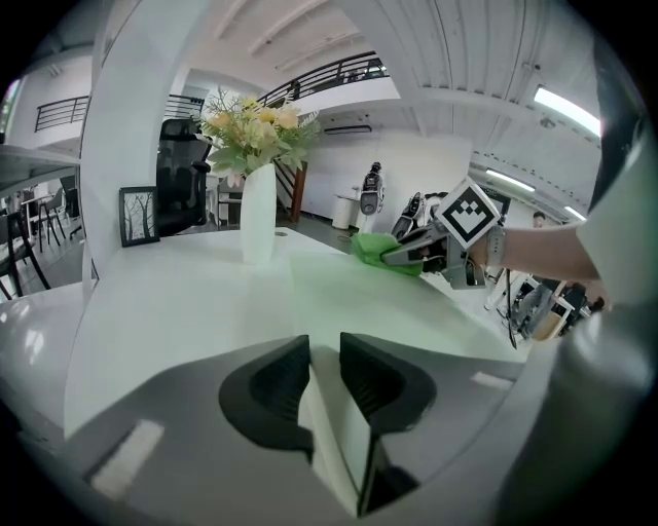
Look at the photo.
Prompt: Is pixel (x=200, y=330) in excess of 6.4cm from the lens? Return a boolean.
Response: true

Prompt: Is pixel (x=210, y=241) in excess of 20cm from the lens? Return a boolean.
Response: true

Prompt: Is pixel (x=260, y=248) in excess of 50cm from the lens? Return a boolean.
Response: false

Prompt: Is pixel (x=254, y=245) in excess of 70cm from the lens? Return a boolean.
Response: false

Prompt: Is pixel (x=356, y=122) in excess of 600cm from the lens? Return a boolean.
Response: false

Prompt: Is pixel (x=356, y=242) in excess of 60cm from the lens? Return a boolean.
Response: false

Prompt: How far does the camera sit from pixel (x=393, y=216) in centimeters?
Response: 319.1cm

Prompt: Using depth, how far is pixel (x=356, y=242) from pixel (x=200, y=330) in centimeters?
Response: 28.3cm

